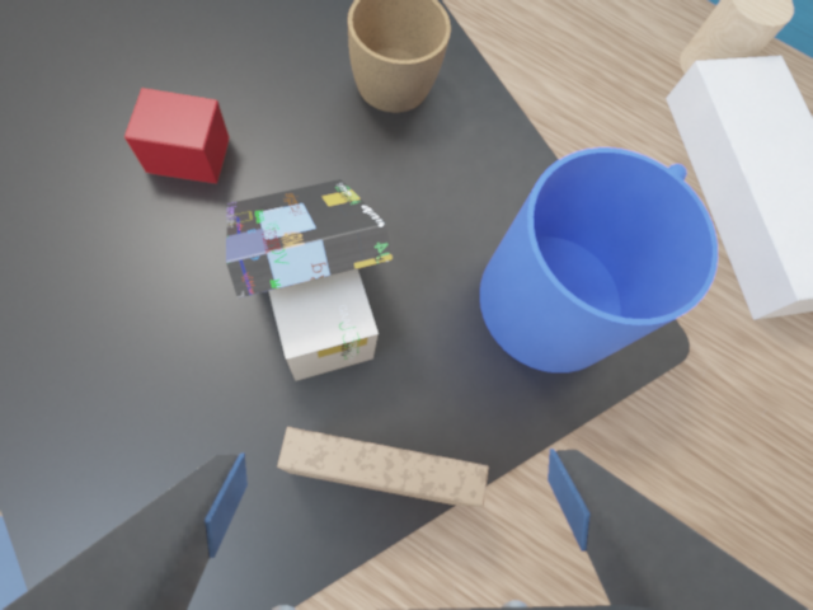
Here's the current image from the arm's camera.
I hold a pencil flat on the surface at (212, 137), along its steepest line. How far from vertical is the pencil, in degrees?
2

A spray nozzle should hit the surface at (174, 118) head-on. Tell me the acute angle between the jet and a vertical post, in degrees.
0

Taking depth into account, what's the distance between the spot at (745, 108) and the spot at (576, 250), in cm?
14.5

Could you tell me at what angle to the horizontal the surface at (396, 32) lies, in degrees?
81

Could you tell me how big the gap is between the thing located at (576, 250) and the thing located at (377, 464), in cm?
7.0

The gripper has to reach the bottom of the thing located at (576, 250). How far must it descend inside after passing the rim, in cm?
8.6

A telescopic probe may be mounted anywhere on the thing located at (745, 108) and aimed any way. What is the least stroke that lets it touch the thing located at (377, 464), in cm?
20.7

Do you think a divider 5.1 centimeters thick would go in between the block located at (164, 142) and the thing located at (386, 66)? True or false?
true

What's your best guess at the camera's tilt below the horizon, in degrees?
69

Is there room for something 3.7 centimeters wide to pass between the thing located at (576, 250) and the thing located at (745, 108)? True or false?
true

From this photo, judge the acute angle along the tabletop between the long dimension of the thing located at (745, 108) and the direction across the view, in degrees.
80

